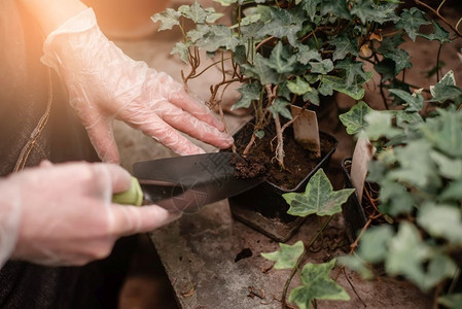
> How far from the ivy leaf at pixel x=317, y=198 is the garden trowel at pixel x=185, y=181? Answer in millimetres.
130 mm
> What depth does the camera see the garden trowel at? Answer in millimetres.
577 mm
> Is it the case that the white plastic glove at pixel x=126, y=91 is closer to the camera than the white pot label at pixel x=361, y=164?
no
